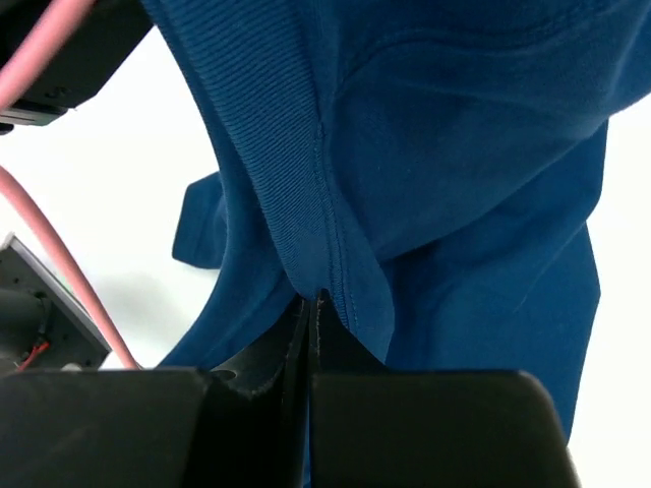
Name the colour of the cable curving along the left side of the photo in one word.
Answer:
Pink
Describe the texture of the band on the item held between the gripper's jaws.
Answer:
fine parallel ribbing
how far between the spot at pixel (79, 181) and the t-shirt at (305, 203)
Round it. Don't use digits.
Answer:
Forty centimetres
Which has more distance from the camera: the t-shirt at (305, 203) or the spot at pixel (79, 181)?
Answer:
The spot at pixel (79, 181)
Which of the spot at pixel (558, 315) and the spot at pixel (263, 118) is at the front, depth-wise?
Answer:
The spot at pixel (263, 118)
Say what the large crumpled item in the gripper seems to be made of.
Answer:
soft knit fabric
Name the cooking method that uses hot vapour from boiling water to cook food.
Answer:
steaming
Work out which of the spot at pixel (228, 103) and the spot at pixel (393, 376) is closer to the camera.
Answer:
The spot at pixel (393, 376)
